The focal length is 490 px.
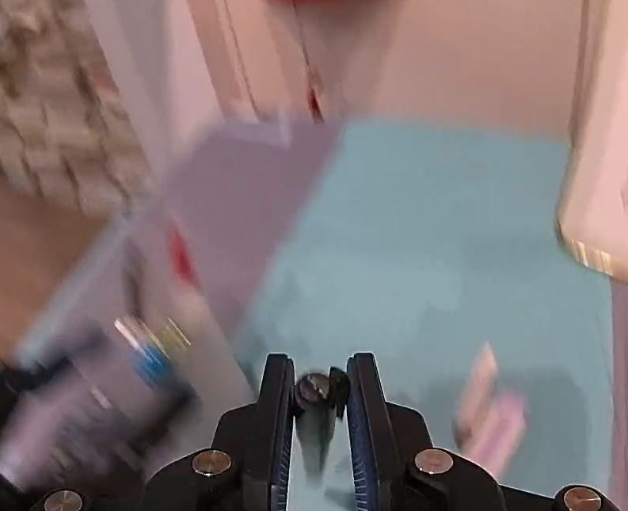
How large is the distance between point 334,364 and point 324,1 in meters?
0.52

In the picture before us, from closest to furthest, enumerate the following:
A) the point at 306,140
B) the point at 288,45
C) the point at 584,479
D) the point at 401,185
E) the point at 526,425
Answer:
the point at 584,479, the point at 526,425, the point at 401,185, the point at 306,140, the point at 288,45

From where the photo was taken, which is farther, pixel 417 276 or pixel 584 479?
pixel 417 276

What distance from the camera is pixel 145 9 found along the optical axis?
65.5 centimetres

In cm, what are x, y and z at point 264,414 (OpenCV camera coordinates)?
(-1.0, 3.2, 9.4)

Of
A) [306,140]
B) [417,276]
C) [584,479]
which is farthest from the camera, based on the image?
[306,140]

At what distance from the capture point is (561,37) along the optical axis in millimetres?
509

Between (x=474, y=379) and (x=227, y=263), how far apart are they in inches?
8.25

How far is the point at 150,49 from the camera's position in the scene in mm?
711

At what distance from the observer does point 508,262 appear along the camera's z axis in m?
0.34

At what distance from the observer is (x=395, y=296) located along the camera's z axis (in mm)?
333

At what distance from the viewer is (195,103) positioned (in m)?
0.77

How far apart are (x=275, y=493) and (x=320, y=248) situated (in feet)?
1.01

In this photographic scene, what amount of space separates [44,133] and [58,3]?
0.48m

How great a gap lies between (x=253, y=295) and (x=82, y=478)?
204mm

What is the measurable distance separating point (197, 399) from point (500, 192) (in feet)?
0.96

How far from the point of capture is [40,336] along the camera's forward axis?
14.02 inches

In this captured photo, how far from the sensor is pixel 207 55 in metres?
0.69

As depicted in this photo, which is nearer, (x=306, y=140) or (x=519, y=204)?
(x=519, y=204)

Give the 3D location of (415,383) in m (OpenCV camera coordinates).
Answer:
(0.061, 0.078, 0.285)

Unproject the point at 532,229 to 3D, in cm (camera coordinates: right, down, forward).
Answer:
(17.0, -2.0, 35.2)

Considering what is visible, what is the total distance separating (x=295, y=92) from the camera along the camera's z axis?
74.7cm

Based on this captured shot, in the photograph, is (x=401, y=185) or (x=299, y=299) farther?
(x=401, y=185)
